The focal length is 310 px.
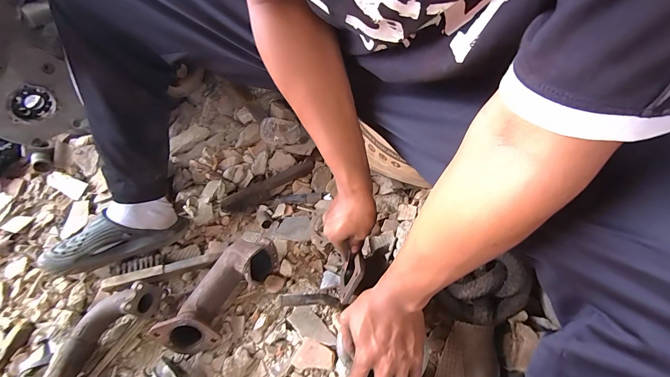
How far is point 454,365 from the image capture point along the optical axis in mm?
508

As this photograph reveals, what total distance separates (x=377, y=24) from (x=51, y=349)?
2.564ft

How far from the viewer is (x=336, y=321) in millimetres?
558

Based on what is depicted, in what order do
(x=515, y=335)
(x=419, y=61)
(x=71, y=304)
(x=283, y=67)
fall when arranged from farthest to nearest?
(x=71, y=304), (x=515, y=335), (x=283, y=67), (x=419, y=61)

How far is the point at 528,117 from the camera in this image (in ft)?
0.60

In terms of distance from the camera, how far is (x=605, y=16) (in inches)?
5.50

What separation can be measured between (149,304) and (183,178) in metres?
0.32

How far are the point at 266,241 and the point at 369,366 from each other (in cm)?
30.7

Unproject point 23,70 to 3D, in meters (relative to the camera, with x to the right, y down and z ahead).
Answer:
(-0.547, -0.207, 0.538)

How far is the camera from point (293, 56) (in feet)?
1.11

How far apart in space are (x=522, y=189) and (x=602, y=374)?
0.18 m

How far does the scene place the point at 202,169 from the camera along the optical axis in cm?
80.8

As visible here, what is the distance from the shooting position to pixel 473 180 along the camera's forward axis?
0.23 m

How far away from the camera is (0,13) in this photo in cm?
46.6

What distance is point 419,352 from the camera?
376mm

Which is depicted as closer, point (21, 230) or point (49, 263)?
point (49, 263)

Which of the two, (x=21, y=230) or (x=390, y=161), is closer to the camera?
(x=390, y=161)

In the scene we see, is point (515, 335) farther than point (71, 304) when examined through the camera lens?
No

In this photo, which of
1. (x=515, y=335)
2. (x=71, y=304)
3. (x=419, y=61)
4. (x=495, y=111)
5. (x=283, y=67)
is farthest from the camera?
(x=71, y=304)

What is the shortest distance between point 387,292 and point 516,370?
0.28 metres

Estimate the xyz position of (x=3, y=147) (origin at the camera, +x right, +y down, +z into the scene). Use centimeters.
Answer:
(-89.0, -11.0, 82.3)

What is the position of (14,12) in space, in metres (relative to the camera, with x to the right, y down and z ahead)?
(-0.505, -0.276, 0.483)

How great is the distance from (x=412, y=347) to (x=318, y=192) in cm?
40.6
